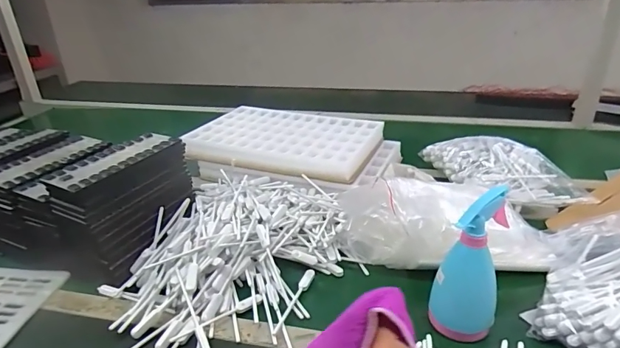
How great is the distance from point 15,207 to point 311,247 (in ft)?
1.53

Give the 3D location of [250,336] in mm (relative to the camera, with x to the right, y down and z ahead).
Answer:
(-80, 220, 557)

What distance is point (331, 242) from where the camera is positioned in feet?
2.29

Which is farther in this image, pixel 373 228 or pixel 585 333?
pixel 373 228

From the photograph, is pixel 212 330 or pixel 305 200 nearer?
pixel 212 330

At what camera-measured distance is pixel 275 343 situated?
543 mm

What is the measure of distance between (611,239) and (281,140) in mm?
615

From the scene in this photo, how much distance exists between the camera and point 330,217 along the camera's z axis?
0.75 meters

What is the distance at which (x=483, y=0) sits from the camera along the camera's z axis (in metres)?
2.05

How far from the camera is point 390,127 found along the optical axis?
123.7cm

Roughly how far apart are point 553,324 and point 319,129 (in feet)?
1.99

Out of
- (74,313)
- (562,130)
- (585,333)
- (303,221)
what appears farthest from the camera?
(562,130)

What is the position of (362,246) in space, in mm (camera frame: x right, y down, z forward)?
(86, 119, 676)

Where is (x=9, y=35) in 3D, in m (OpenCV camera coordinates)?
(-1.150, -0.530, 1.582)

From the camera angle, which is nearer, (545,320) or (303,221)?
(545,320)

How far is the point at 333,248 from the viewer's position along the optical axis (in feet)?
2.28

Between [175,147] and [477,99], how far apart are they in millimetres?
1069

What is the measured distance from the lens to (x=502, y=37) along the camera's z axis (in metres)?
2.11

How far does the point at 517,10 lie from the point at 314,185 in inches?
69.37

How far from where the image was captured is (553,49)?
2.02 meters

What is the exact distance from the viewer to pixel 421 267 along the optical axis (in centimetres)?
63.0

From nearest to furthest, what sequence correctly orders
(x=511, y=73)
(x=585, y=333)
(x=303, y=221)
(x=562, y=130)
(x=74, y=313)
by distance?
(x=585, y=333), (x=74, y=313), (x=303, y=221), (x=562, y=130), (x=511, y=73)

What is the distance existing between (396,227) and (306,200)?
217 mm
